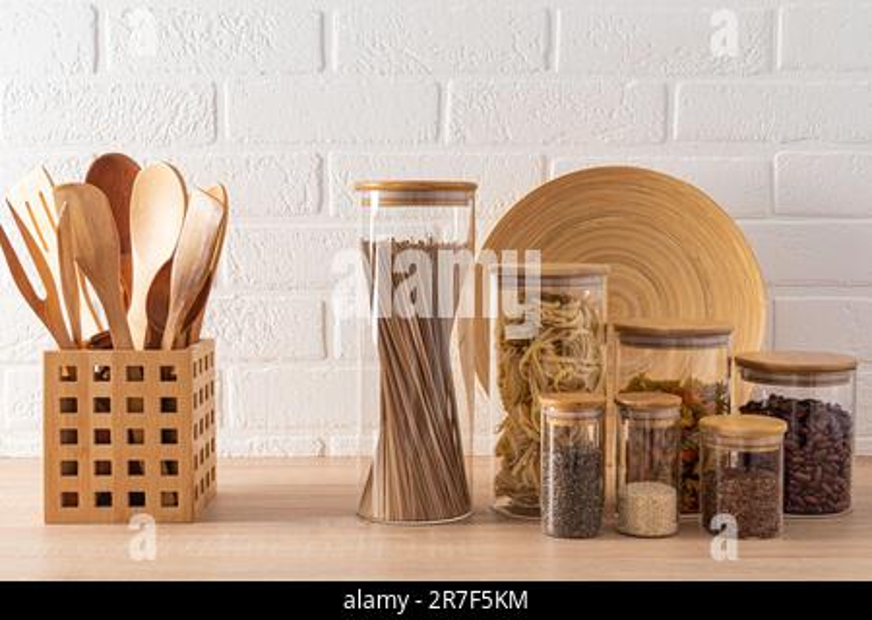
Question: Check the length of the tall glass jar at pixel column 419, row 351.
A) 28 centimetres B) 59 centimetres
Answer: A

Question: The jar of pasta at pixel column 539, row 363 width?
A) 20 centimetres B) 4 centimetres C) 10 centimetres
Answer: C

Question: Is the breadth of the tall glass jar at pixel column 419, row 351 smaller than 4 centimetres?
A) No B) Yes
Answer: A

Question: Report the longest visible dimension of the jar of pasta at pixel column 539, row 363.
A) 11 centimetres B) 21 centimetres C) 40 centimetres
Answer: B

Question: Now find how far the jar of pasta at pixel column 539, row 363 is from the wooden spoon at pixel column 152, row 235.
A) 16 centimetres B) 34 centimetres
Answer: B

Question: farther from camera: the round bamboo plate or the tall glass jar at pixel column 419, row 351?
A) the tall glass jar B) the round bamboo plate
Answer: B

